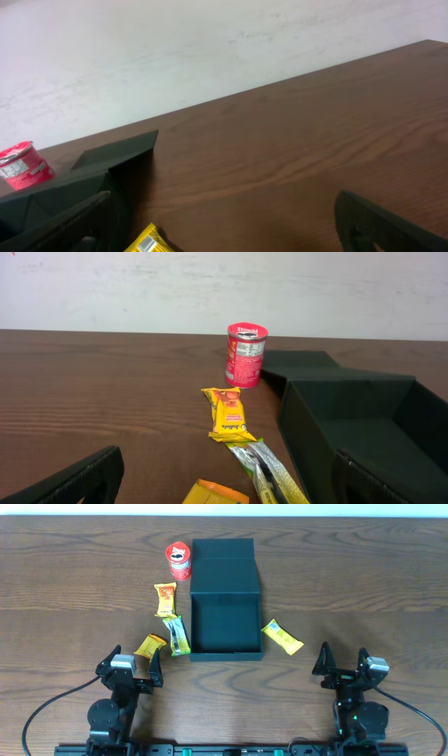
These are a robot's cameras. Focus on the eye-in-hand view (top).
**Question:** how far is the yellow packet located at (146, 240) away from the gripper tips
Measure in cm. Number only.
**Answer:** 23.1

